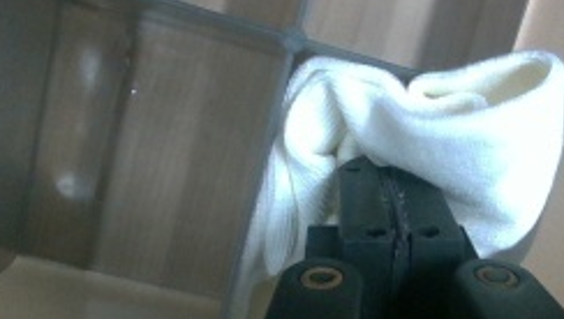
Compute the norm of the vector from point (149, 144) to point (72, 144). (in cm) Digits only. -> 1.9
How far does point (149, 144) lie from the point of view of this shot? (in cm) Digits only. -> 13.5
What's the range from the camera to point (102, 303)? (in cm) Digits only. -> 13.3
What depth would a depth sensor at the camera report for point (84, 283)? (in cm) Digits only. -> 13.8
distance from camera to point (72, 144)? (in cm) Digits only. -> 13.5
